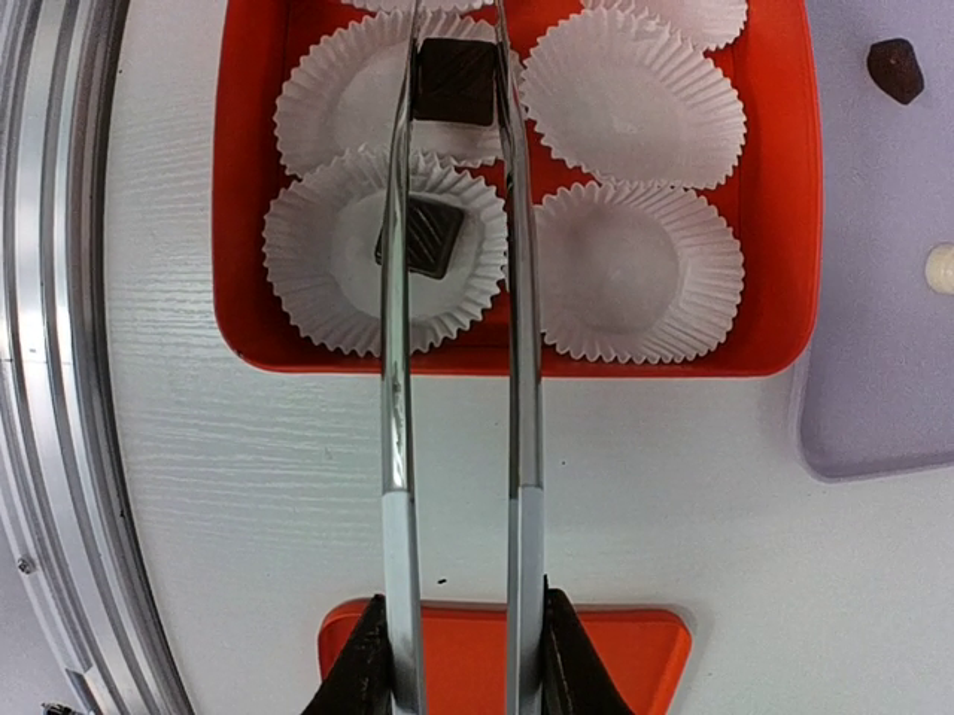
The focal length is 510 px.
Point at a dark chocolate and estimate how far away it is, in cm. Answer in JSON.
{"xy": [436, 222], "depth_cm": 17.3}
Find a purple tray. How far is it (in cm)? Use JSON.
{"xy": [875, 386], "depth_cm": 19.7}
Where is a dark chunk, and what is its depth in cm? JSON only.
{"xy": [455, 67], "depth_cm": 13.9}
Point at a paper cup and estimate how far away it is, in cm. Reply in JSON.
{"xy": [322, 222], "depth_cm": 17.6}
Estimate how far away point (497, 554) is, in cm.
21.3
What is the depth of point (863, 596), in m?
0.224
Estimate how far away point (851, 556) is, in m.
0.217
